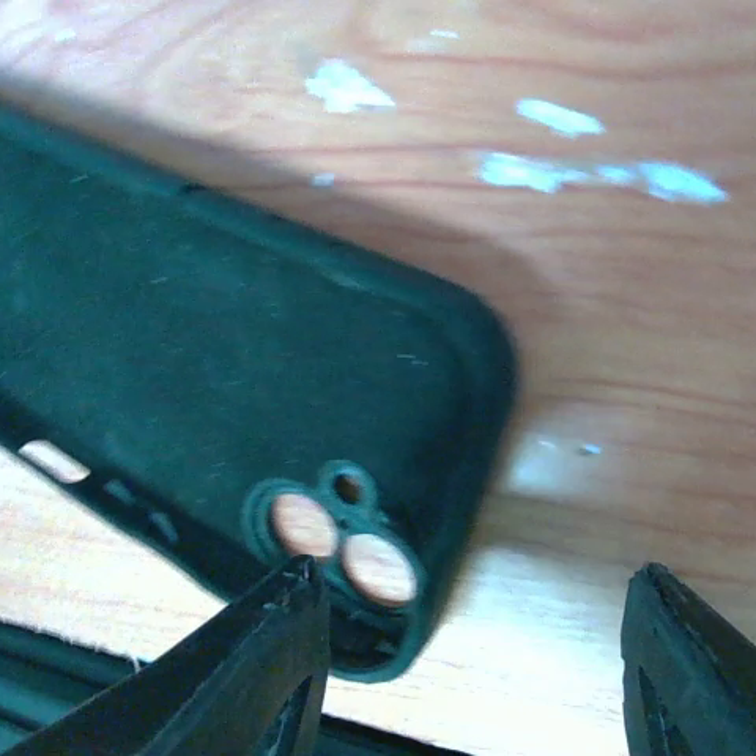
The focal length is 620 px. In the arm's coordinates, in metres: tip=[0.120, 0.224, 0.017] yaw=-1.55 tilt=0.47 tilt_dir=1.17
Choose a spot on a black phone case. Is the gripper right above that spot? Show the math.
Black phone case: pixel (218, 355)
Where the gripper would land: (511, 545)
Error right in the image ~ -0.059 m
Error up in the image ~ 0.028 m
Image right, in the arm's axes = (cos(yaw), sin(yaw)) = (cos(-1.55), sin(-1.55)) = (0.021, -1.000)
Image up, in the arm's axes = (-sin(yaw), cos(yaw)) = (1.000, 0.021)
Move = error right * image right + error up * image up = -0.059 * (0.021, -1.000) + 0.028 * (1.000, 0.021) = (0.027, 0.060) m
Goal = tip + move = (0.120, 0.224) + (0.027, 0.060) = (0.147, 0.284) m
Distance to move = sqrt(0.027**2 + 0.060**2) = 0.066 m
Lined up (within 0.02 m)? 0.066 >= 0.02, so no
